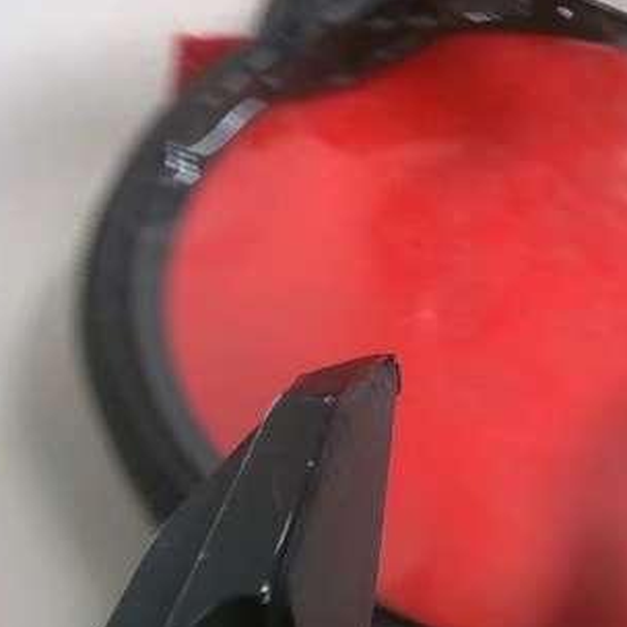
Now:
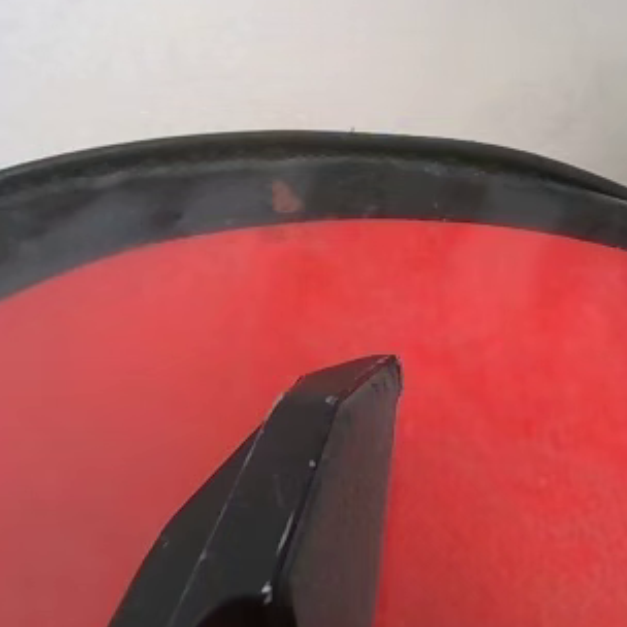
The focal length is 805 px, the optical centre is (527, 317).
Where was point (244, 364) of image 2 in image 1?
[534, 158]
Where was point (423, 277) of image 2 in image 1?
out of view
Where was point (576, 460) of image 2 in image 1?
out of view
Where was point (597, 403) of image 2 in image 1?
out of view
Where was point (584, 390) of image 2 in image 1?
out of view
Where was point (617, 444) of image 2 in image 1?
out of view
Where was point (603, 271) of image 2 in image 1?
out of view
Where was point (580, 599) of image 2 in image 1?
out of view
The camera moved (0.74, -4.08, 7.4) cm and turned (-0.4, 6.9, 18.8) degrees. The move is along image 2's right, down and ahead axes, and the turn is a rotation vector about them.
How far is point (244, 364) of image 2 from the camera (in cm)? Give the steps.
Match in image 1: (534, 158)
Lens distortion: small
Corrected for the turn = (534, 158) rotated by (0.4, -6.9, -18.8) degrees = (385, 173)
Shift in y = 173 - 364 = -191 px
Pixels from centre = 173 - 317 = -144 px
Depth = (focal length * move down - pixels from centre * move ahead) / shift = (805 * (-4.08) - (-144) * 7.4) / (-191) = (-3284.4 - (-1065.6)) / (-191) = -2218.8 / (-191) = 11.6 cm
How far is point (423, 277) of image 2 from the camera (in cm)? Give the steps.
Match in image 1: out of view, so can't triangulate
Depth: about 12.3 cm
